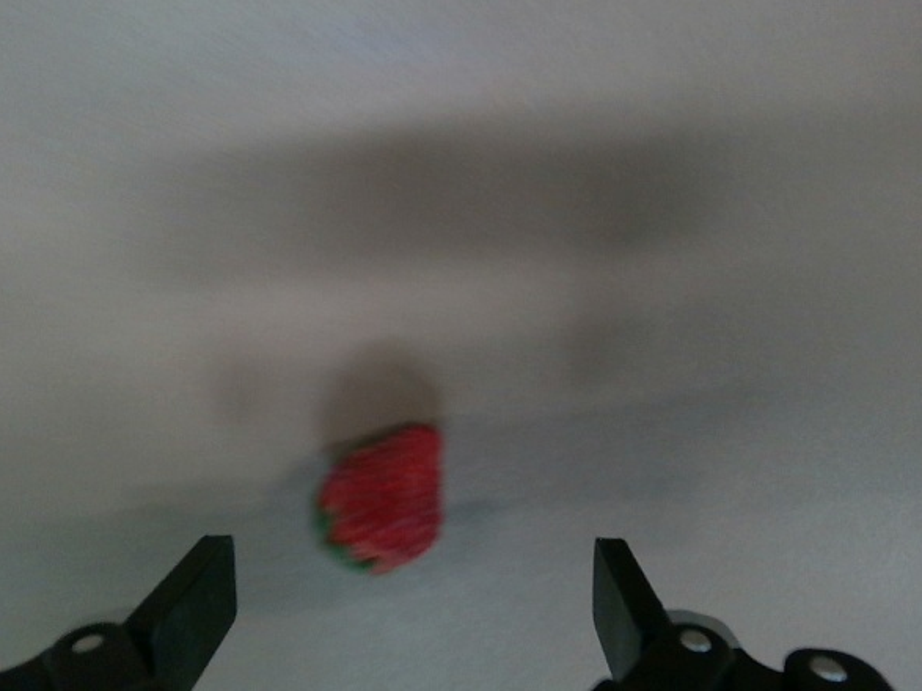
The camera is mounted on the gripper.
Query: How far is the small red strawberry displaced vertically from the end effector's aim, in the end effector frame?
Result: Up: 0.017 m.
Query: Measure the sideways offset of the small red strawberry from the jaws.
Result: Left: 0.008 m.
